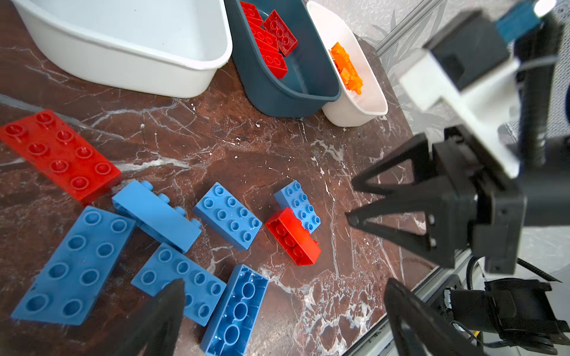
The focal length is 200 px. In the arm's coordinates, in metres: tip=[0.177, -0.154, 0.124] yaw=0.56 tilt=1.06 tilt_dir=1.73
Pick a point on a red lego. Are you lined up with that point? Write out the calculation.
Red lego: pixel (283, 225)
Spot straight below the gripper: (215, 290)
Error right in the image ≈ 0.069 m
Error up in the image ≈ 0.059 m
Image right, in the arm's axes = (cos(yaw), sin(yaw)) = (cos(0.56), sin(0.56)) = (0.847, 0.531)
Image up, in the arm's axes = (-sin(yaw), cos(yaw)) = (-0.531, 0.847)
Move = error right · image right + error up · image up = 0.069 · (0.847, 0.531) + 0.059 · (-0.531, 0.847) = (0.027, 0.087) m
New position = tip + move = (0.177, -0.154) + (0.027, 0.087) = (0.204, -0.067) m
Distance to move = √(0.027² + 0.087²) = 0.091 m
Lined up (within 0.02 m)? 0.091 ≥ 0.02, so no
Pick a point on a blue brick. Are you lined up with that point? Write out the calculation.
Blue brick: pixel (60, 298)
Spot straight below the gripper: (215, 290)
Error right in the image ≈ -0.091 m
Error up in the image ≈ -0.003 m
Image right, in the arm's axes = (cos(yaw), sin(yaw)) = (cos(0.56), sin(0.56)) = (0.847, 0.531)
Image up, in the arm's axes = (-sin(yaw), cos(yaw)) = (-0.531, 0.847)
Move = error right · image right + error up · image up = -0.091 · (0.847, 0.531) + (-0.003) · (-0.531, 0.847) = (-0.075, -0.051) m
New position = tip + move = (0.177, -0.154) + (-0.075, -0.051) = (0.102, -0.205) m
Distance to move = √((-0.075)² + (-0.051)²) = 0.091 m
Lined up (within 0.02 m)? 0.091 ≥ 0.02, so no
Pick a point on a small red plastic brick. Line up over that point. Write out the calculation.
Small red plastic brick: pixel (274, 24)
Spot straight below the gripper: (215, 290)
Error right in the image ≈ 0.044 m
Error up in the image ≈ 0.392 m
Image right, in the arm's axes = (cos(yaw), sin(yaw)) = (cos(0.56), sin(0.56)) = (0.847, 0.531)
Image up, in the arm's axes = (-sin(yaw), cos(yaw)) = (-0.531, 0.847)
Move = error right · image right + error up · image up = 0.044 · (0.847, 0.531) + 0.392 · (-0.531, 0.847) = (-0.171, 0.355) m
New position = tip + move = (0.177, -0.154) + (-0.171, 0.355) = (0.006, 0.201) m
Distance to move = √((-0.171)² + 0.355²) = 0.394 m
Lined up to begin with (within 0.02 m)? 0.394 ≥ 0.02, so no
